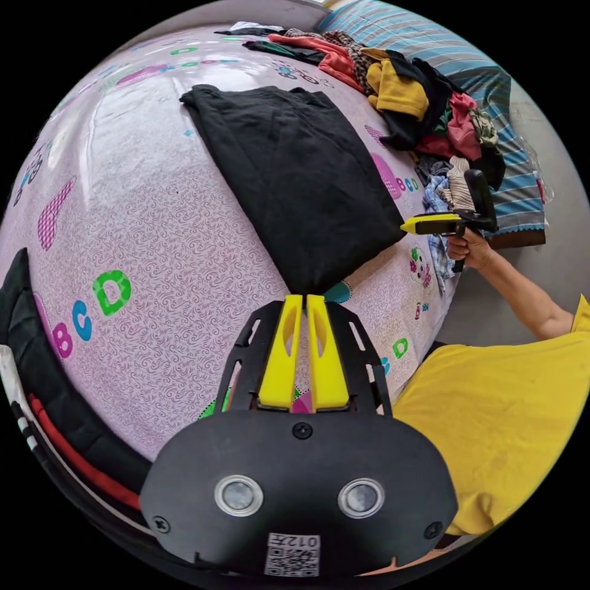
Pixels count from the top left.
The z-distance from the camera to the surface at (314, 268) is 19.5 cm.
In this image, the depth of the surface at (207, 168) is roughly 16.1 cm.
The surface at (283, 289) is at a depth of 21.0 cm.
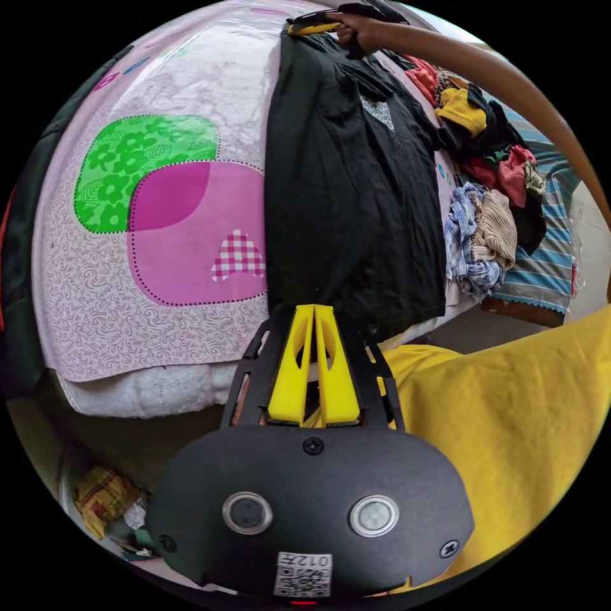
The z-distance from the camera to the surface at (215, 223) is 12.8 cm.
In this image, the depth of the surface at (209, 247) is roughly 13.1 cm.
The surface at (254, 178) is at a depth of 13.4 cm.
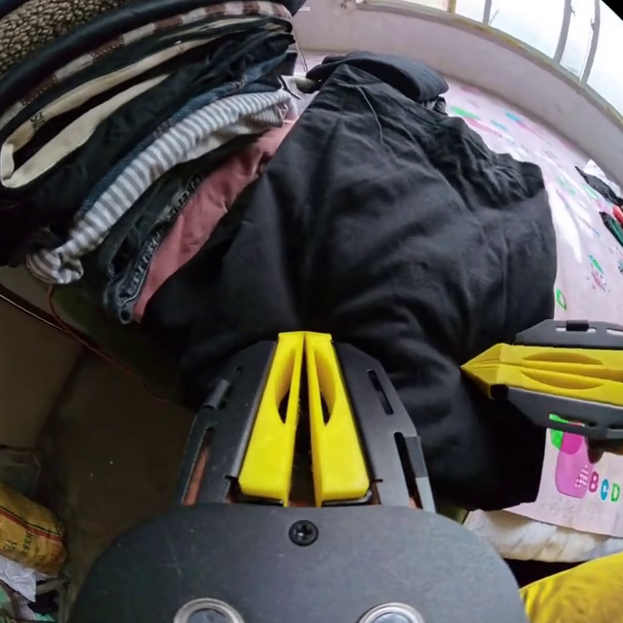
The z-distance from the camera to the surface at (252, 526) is 4.1 cm.
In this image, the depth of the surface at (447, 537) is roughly 3.9 cm.
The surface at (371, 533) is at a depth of 4.1 cm.
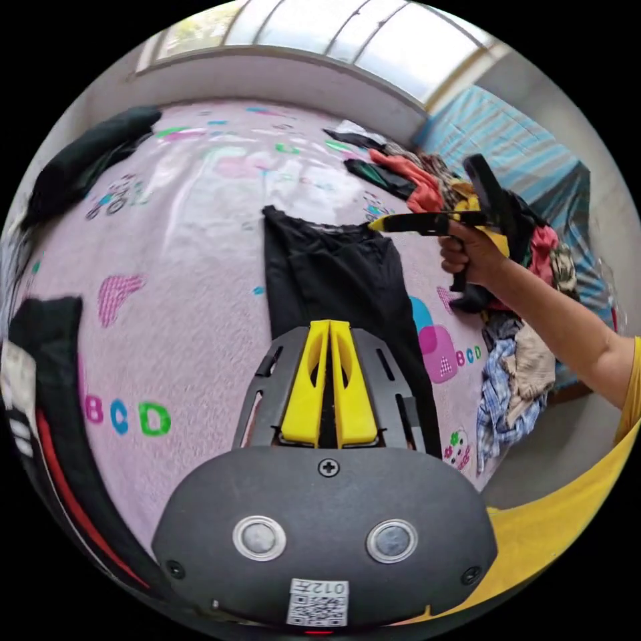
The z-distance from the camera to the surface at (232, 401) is 21.3 cm.
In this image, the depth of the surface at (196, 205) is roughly 27.6 cm.
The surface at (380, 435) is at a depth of 6.3 cm.
